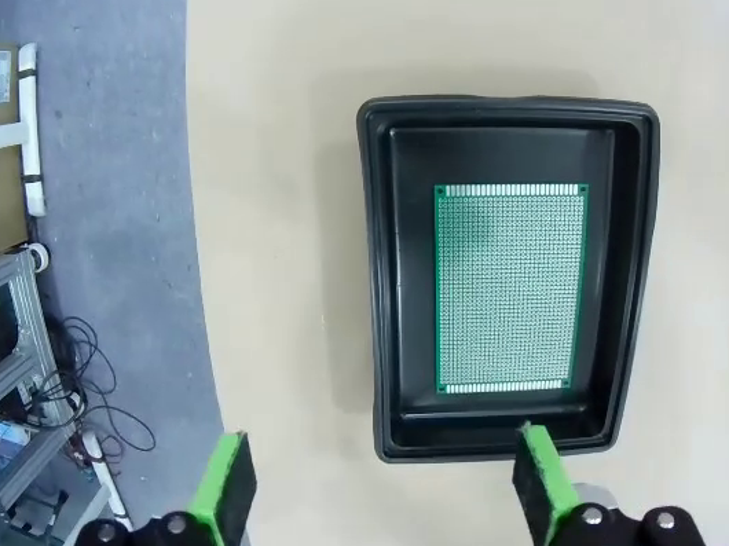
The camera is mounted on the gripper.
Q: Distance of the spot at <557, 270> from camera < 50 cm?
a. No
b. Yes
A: b
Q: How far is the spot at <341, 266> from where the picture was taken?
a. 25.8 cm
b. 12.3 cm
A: a
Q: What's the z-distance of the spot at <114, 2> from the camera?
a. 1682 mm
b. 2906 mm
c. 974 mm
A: c
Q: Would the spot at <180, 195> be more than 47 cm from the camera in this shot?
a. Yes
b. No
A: a
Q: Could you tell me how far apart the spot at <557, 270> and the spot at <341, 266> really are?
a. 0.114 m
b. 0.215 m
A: a
